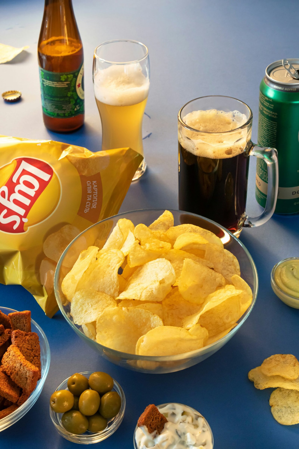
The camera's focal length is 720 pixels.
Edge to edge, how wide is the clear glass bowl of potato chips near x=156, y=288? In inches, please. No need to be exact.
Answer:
Probably around 7 inches.
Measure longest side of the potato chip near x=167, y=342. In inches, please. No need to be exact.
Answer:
My estimate is 2 inches.
